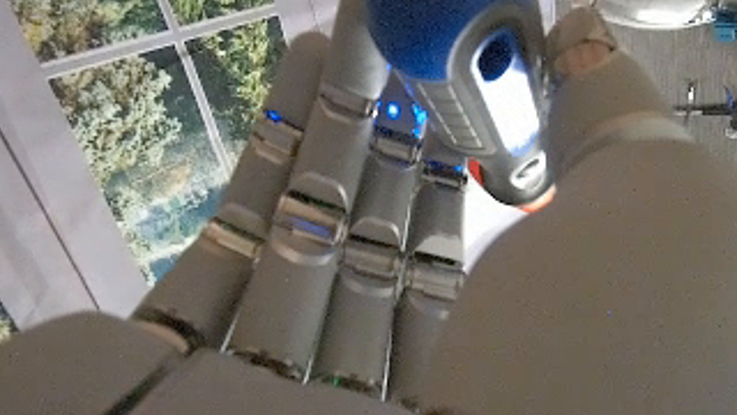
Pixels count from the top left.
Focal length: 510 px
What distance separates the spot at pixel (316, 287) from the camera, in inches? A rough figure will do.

About 4 in

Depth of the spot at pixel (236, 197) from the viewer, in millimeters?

About 118 mm

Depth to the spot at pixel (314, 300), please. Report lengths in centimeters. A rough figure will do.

About 11 cm

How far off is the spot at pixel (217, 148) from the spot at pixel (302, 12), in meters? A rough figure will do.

About 0.18 m

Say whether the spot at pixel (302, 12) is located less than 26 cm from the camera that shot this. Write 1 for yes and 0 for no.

0

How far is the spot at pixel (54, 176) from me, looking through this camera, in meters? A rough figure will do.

About 0.45 m

